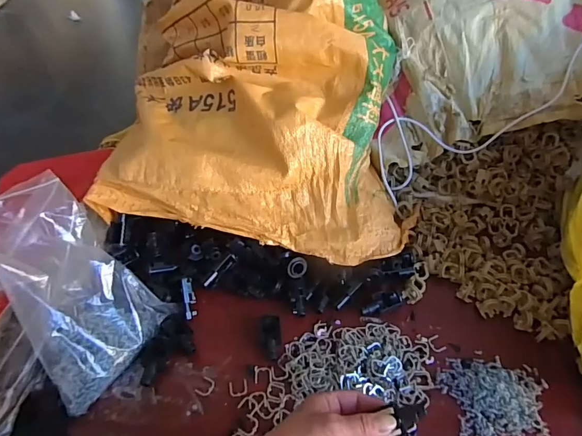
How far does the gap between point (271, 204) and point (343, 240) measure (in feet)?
0.338

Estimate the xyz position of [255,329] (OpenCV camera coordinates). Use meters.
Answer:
(-0.042, 0.136, 0.495)

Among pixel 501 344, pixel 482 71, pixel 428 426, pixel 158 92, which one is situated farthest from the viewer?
pixel 158 92

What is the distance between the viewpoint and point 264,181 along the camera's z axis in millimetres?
511

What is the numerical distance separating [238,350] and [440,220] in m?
0.333

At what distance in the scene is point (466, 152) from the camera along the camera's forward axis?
1.896ft

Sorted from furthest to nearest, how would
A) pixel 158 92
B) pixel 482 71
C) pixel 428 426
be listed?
pixel 158 92 → pixel 482 71 → pixel 428 426

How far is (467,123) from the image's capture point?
56.5cm

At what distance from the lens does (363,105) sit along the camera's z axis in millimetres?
534

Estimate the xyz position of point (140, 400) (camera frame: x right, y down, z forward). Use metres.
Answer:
(-0.163, 0.198, 0.449)

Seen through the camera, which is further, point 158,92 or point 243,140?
point 158,92

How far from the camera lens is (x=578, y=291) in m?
0.396

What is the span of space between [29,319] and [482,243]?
56.7cm

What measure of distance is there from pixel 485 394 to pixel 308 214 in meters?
0.286

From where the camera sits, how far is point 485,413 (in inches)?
16.68

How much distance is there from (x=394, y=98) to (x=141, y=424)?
0.532 meters

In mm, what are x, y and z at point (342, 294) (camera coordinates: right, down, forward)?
(66, 97, 513)

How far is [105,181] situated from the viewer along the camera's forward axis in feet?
1.731

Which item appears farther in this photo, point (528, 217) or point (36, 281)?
point (528, 217)

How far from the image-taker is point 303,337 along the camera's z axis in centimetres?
49.1

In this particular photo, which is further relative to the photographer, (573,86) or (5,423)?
(573,86)

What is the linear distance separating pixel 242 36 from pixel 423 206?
0.345 meters

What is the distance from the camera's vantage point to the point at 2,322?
1.593 feet
